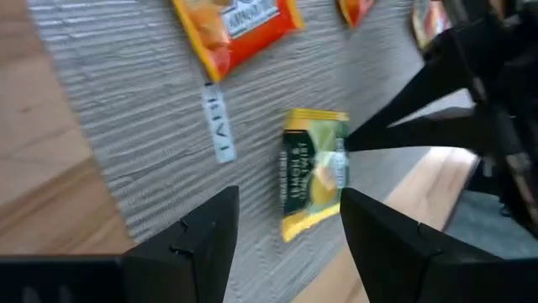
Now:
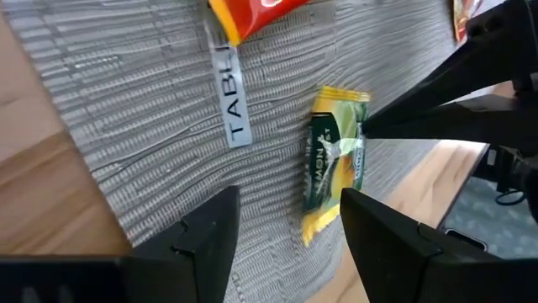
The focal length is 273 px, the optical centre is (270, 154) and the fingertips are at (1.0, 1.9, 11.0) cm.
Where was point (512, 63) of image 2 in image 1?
[453, 79]
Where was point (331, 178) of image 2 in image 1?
[310, 184]
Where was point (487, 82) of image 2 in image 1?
[437, 96]
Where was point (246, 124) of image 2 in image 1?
[231, 142]
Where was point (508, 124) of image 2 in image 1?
[469, 129]
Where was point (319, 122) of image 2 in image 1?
[293, 137]
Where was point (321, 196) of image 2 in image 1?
[301, 201]
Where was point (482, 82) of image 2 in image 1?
[434, 96]
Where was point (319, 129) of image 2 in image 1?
[293, 143]
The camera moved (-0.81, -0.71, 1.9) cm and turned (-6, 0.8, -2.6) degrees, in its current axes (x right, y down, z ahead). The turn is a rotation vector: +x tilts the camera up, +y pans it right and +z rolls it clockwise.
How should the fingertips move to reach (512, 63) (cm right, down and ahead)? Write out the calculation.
In image 1: (453, 79)
Lens distortion: small
Without the rotation = (453, 79) rotated by (6, -0.8, 2.6) degrees = (457, 57)
Parallax in x = 457 − 512 = -55 px
Pixels from centre = 457 − 270 = 187 px
Depth = (focal length × move right − pixels from centre × move ahead) / parallax = (273 × (-0.81) − 187 × 1.9) / (-55) = (-221.13 − 355.3) / (-55) = -576.43 / (-55) = 10.5 cm
Right of the camera = (x − centre x) × depth / focal length = (512 − 270) × 10.5 / 273 = 9.3 cm
Down from the camera = (y − centre y) × depth / focal length = (63 − 154) × 10.5 / 273 = -3.5 cm
Offset = (right, down, depth) − fingertips = (9.3, -3.5, 10.5) − (1.0, 1.9, 11.0) = (8.3, -5.4, -0.5) cm
Would closing now pinch that exact spot? no
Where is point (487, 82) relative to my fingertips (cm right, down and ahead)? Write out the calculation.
In image 1: (437, 96)
Lens distortion: small
Without the rotation = (437, 96) rotated by (6, -0.8, 2.6) degrees = (439, 74)
Parallax in x = 439 − 487 = -48 px
Pixels from centre = 439 − 270 = 169 px
Depth = (focal length × move right − pixels from centre × move ahead) / parallax = (273 × (-0.81) − 169 × 1.9) / (-48) = (-221.13 − 321.1) / (-48) = -542.23 / (-48) = 11.3 cm
Right of the camera = (x − centre x) × depth / focal length = (487 − 270) × 11.3 / 273 = 9.0 cm
Down from the camera = (y − centre y) × depth / focal length = (82 − 154) × 11.3 / 273 = -3.0 cm
Offset = (right, down, depth) − fingertips = (9.0, -3.0, 11.3) − (1.0, 1.9, 11.0) = (8.0, -4.9, 0.3) cm
Would closing now pinch that exact spot? no
